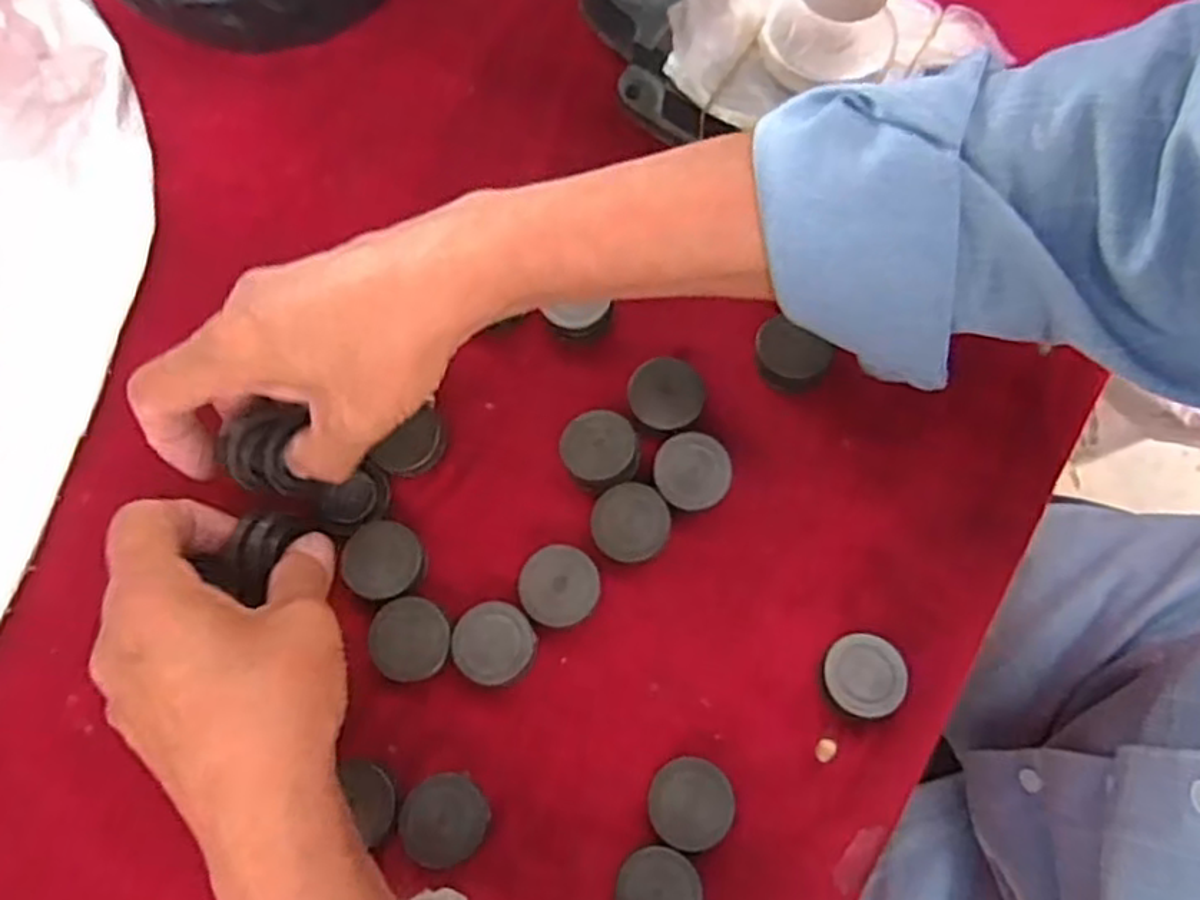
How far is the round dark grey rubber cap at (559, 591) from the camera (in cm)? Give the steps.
Endpoints: (559, 544), (559, 629)
Real size: about 3.5 cm
Apparent size = 629 - 544 = 85 px
Focal length: about 880 px
Distance = focal length * real size / apparent size = 880 * 3.5 / 85 = 36.2 cm
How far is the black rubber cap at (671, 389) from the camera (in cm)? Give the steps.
Endpoints: (626, 394), (706, 394)
Real size: about 3.6 cm
Apparent size = 706 - 626 = 80 px
Distance = focal length * real size / apparent size = 880 * 3.6 / 80 = 39.6 cm
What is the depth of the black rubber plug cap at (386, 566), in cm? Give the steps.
Endpoints: (339, 561), (425, 561)
Real size: about 3.6 cm
Apparent size = 425 - 339 = 86 px
Distance = focal length * real size / apparent size = 880 * 3.6 / 86 = 36.8 cm
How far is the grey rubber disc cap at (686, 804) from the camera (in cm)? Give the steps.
Endpoints: (691, 755), (691, 853)
Real size: about 3.8 cm
Apparent size = 853 - 755 = 98 px
Distance = focal length * real size / apparent size = 880 * 3.8 / 98 = 34.1 cm
